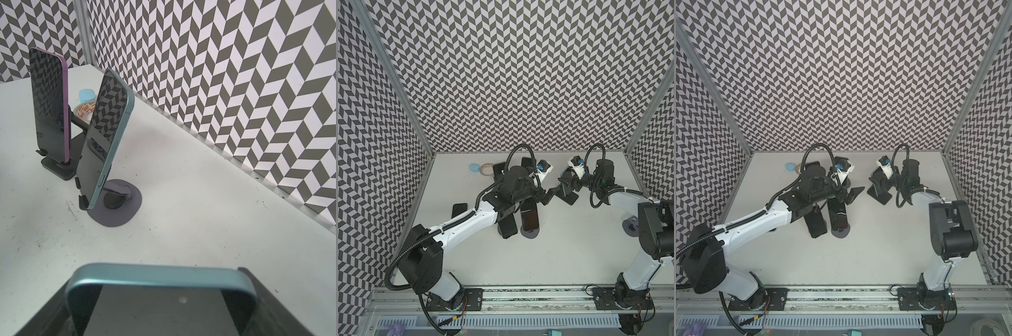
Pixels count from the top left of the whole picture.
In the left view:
Does pixel column 233, row 54 appear deeper in the image than pixel column 120, row 128? Yes
between the phone near column 158, row 274 and pixel column 198, row 129 which is further from camera Pixel column 198, row 129
Is pixel column 197, row 230 less than 17 inches from the camera? Yes
